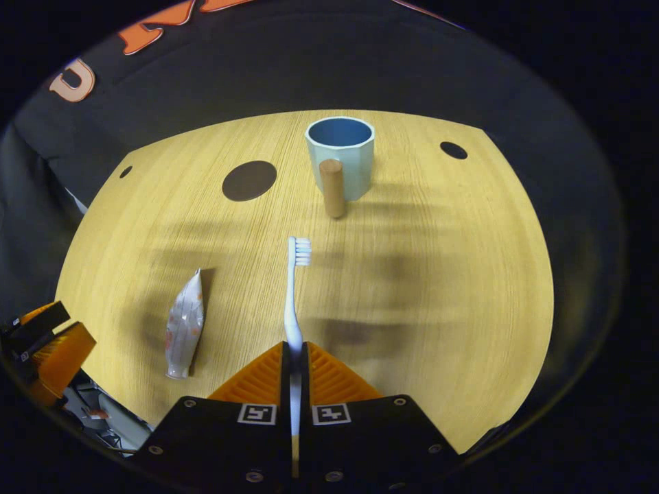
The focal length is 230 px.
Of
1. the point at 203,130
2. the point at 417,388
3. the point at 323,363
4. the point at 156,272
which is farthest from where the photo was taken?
the point at 203,130

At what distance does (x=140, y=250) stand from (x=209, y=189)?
16.7 centimetres

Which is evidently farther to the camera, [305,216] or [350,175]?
[305,216]

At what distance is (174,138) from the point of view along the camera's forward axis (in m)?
0.411

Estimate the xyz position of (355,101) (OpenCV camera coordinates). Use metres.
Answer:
(0.069, -0.333, 0.353)

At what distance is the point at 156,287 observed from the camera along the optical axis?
23.3 cm

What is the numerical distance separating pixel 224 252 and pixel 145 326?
0.573 feet

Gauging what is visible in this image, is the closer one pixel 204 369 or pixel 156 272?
pixel 204 369

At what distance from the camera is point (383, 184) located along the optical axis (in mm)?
291

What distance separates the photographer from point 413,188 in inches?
11.28

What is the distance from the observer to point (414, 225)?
261mm

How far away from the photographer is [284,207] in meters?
0.282

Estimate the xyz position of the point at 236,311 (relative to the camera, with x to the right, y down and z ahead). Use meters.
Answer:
(-0.103, 0.083, 0.222)

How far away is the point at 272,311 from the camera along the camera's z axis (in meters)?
0.223

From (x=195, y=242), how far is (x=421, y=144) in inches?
16.19

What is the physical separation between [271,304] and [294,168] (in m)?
0.227

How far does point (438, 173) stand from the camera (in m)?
0.297

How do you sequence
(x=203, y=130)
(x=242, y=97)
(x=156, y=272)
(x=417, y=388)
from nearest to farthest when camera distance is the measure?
(x=417, y=388) < (x=156, y=272) < (x=242, y=97) < (x=203, y=130)

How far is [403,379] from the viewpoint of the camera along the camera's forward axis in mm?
181

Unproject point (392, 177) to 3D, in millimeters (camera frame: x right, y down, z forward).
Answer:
(95, -113, 296)

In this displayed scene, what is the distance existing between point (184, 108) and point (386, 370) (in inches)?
25.95

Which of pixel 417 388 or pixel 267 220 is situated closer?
pixel 417 388

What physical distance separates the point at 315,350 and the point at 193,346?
16.7 cm
